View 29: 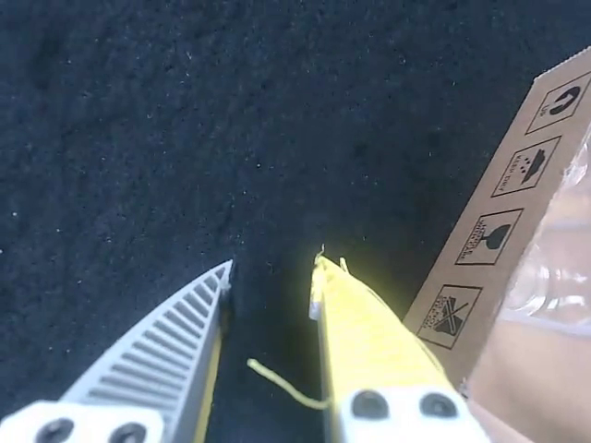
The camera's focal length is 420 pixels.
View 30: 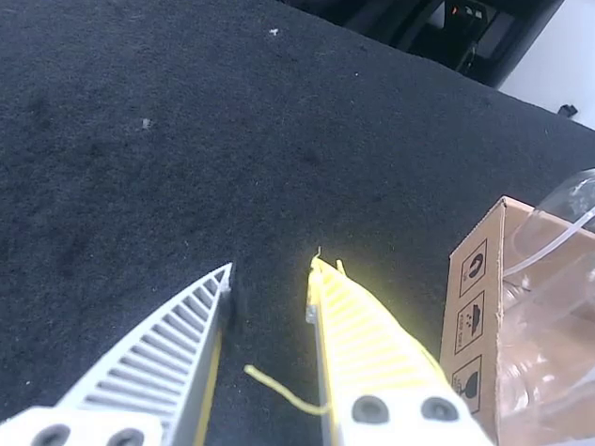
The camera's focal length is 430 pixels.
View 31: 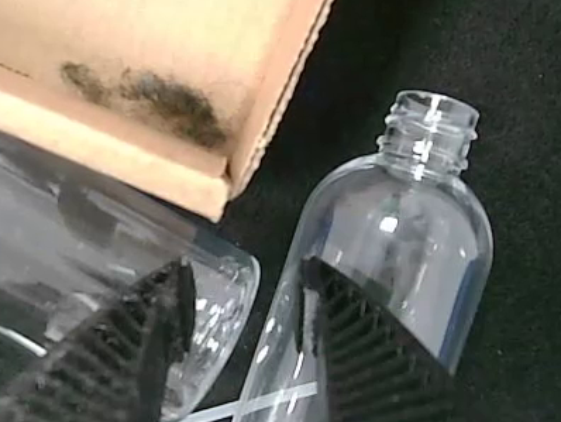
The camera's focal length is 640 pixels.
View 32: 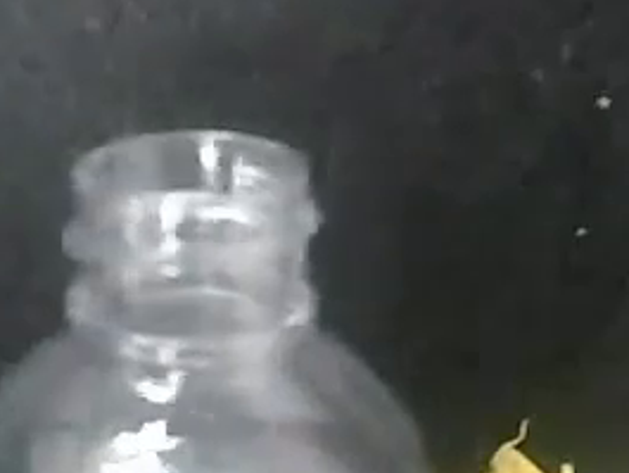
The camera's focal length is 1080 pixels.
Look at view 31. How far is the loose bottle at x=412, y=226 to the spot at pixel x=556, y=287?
Somewhere around 5.5 cm.

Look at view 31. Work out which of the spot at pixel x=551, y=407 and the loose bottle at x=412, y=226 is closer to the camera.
It's the loose bottle at x=412, y=226.

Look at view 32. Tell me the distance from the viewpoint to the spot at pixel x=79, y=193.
Looks like 10.2 cm.

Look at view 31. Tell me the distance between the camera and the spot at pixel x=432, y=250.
13.4 cm from the camera.

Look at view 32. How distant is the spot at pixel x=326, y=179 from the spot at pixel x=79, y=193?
2.4 cm or so.

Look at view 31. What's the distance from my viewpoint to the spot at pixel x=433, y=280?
13.6 cm or so.

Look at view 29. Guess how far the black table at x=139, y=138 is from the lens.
About 15.8 cm.

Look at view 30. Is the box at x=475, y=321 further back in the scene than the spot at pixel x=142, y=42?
No

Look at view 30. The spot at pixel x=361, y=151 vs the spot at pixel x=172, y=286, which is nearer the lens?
Should be the spot at pixel x=172, y=286.

